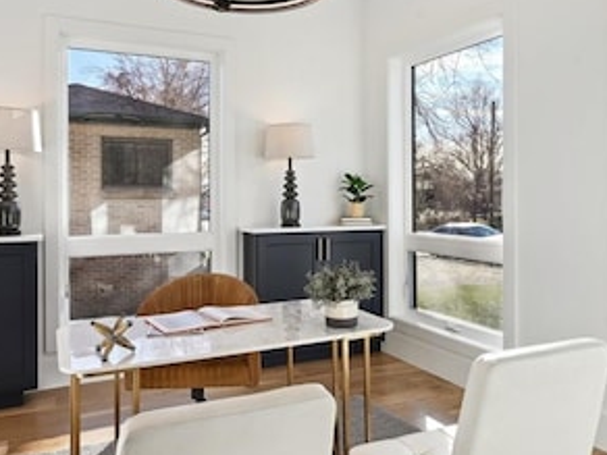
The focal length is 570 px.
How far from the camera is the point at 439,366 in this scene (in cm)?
395

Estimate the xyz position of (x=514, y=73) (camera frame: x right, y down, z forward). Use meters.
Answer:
(1.22, -0.90, 3.31)

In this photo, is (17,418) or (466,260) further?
(466,260)

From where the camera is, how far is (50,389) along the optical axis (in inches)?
143

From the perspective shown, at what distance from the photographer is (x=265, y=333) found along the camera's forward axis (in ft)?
7.35

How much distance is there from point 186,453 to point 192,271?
318 centimetres

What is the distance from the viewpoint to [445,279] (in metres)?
4.12

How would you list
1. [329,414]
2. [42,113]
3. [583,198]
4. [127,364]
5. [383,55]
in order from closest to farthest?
[329,414], [127,364], [583,198], [42,113], [383,55]

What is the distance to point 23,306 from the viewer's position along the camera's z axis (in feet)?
10.7

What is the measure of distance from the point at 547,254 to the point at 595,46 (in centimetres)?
111

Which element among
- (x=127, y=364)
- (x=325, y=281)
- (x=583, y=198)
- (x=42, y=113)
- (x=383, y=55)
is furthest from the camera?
(x=383, y=55)

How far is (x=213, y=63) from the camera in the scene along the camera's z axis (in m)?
4.22

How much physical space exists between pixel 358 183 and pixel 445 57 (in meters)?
1.15

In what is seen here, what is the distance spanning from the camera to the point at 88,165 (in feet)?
12.6

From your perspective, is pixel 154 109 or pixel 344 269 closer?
pixel 344 269

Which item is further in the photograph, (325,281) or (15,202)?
(15,202)

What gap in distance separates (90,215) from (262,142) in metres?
1.37

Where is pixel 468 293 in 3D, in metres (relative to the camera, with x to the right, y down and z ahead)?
(1.11, 0.44, 3.91)

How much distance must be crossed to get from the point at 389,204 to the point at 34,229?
2.56 metres

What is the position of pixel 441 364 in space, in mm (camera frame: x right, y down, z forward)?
(925, 914, 3931)

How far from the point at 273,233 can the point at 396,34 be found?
1797 millimetres

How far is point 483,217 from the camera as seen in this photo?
376 cm

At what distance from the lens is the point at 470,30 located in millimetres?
3655
